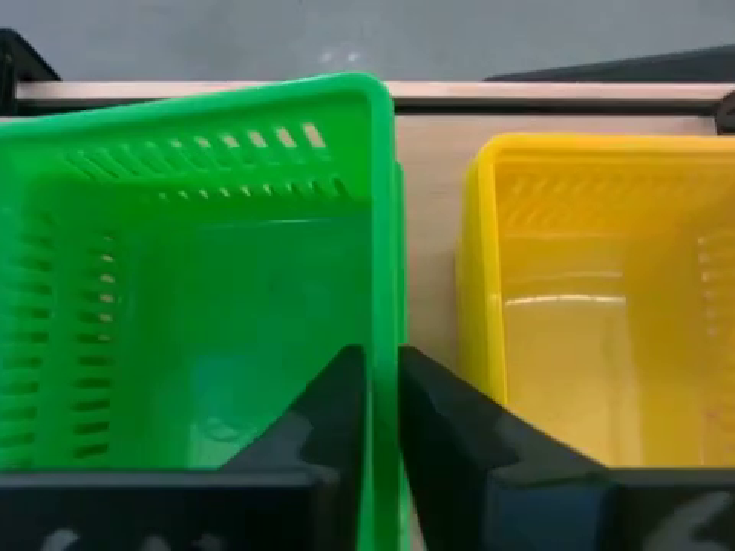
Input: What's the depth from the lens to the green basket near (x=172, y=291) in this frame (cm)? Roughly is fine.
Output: 17 centimetres
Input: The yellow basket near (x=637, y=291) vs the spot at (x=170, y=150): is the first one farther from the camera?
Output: yes
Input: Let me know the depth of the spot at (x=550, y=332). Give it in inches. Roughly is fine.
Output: 9 inches
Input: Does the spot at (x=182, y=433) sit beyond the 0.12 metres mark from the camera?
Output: yes
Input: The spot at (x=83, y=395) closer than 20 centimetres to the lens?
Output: yes
